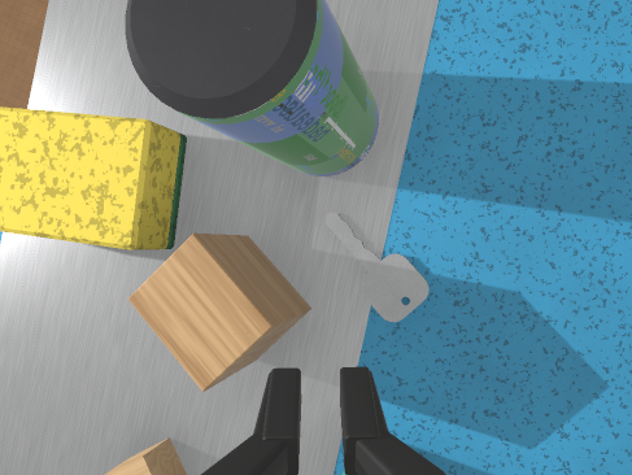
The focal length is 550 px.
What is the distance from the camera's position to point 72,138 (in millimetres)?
259

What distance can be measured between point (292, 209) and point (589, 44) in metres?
0.154

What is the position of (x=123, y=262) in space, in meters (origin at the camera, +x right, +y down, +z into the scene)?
(-0.101, 0.013, 0.295)

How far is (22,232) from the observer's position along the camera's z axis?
26.6 cm

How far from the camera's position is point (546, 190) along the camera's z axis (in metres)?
0.246

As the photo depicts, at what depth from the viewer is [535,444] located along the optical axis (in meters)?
0.246

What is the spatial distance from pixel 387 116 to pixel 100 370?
199 mm

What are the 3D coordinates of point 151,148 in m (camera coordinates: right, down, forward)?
(-0.075, -0.041, 0.254)

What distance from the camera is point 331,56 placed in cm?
15.8

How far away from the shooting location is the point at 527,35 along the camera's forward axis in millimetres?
249

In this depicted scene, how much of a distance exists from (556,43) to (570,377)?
0.149m

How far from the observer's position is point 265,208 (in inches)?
10.89

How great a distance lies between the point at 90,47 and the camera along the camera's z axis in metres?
0.301
